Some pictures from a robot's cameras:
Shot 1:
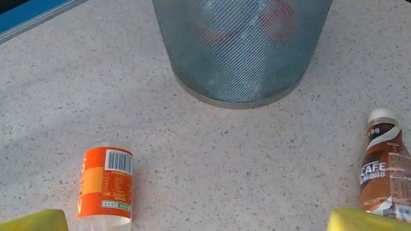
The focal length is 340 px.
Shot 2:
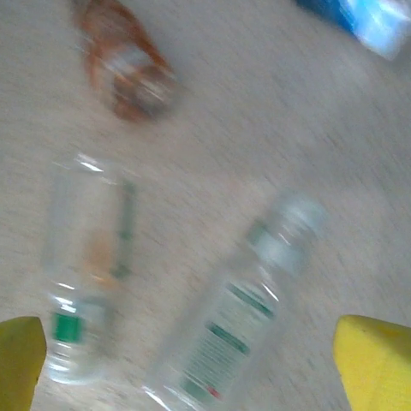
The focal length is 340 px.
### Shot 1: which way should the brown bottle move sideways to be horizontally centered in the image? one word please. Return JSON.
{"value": "left"}

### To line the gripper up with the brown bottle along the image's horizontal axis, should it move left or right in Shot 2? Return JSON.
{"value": "left"}

